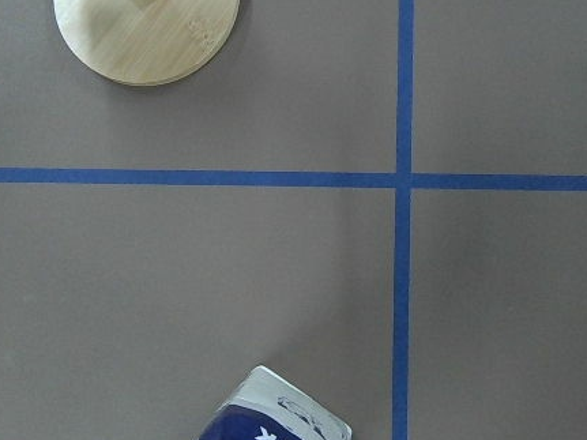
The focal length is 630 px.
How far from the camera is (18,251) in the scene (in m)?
0.430

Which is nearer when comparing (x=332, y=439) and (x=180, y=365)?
(x=332, y=439)

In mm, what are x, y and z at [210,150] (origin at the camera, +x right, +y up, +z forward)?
(-56, 47, 427)

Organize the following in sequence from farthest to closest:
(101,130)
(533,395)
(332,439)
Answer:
(101,130) → (533,395) → (332,439)

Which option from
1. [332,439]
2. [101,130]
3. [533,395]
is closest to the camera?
[332,439]

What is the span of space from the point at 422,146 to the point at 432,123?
0.055 feet

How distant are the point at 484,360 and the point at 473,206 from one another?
0.324ft

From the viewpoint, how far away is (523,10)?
1.376ft

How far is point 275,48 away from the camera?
428 millimetres

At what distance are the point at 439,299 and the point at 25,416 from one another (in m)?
0.285

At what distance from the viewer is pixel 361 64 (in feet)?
1.391

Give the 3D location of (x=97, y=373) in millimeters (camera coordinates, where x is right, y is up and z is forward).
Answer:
(-131, -103, 421)

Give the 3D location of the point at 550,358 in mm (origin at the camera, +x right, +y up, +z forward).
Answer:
(163, -88, 403)

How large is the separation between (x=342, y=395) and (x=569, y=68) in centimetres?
25.9

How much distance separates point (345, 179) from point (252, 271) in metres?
0.087

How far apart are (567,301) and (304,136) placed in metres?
0.199

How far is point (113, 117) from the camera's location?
1.419 feet

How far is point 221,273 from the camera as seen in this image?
420mm

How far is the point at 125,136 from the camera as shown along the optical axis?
43.1cm

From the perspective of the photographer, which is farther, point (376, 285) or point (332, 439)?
point (376, 285)

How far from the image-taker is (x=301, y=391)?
1.345ft

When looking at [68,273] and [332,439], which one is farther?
[68,273]

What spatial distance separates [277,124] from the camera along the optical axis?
425mm
